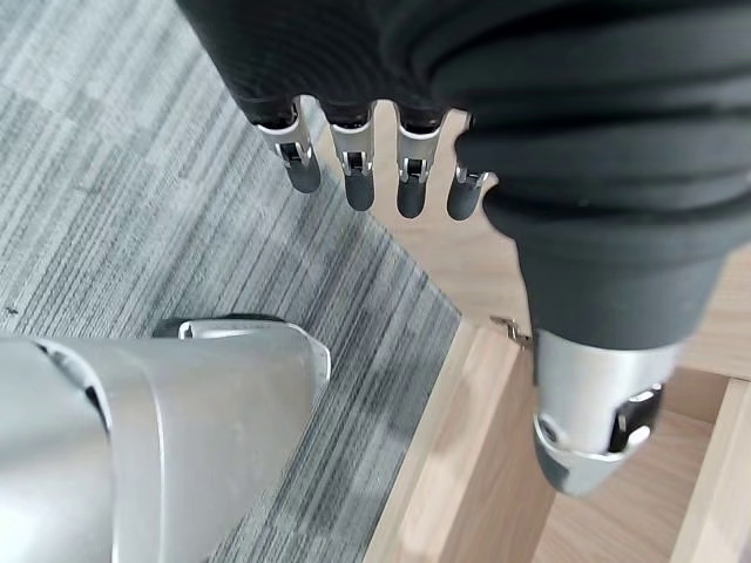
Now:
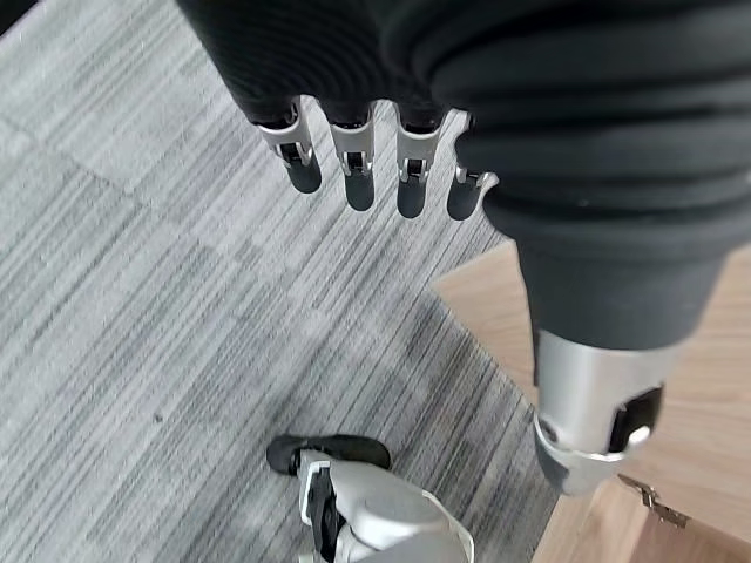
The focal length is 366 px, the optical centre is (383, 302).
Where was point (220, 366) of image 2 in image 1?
[74, 248]
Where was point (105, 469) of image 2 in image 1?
out of view
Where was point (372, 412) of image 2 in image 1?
[267, 290]
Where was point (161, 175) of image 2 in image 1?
out of view
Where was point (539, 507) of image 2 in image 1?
[432, 360]
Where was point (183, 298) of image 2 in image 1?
[8, 168]
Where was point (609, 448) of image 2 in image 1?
on the gripper
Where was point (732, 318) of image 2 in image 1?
hidden
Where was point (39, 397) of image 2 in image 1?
out of view
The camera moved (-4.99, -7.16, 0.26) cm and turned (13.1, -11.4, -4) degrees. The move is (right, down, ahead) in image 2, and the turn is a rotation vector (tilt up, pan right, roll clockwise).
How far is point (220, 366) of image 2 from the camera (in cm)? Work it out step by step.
Same point in image 1: (74, 248)
Lens distortion: small
With the camera's turn undone = (74, 248) rotated by (-13.1, 11.4, 4) degrees = (186, 318)
Shift in y = 318 − 366 = -48 px
Pixels from centre = 318 − 302 = 16 px
Depth = (focal length × move down − pixels from centre × move ahead) ÷ shift = (366 × (-7.16) − 16 × 0.26) ÷ (-48) = (-2620.56 − 4.16) ÷ (-48) = -2624.72 ÷ (-48) = 54.7 cm
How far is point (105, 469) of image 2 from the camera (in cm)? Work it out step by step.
Same point in image 1: out of view, so can't triangulate
Estimated depth ≈ 50.4 cm
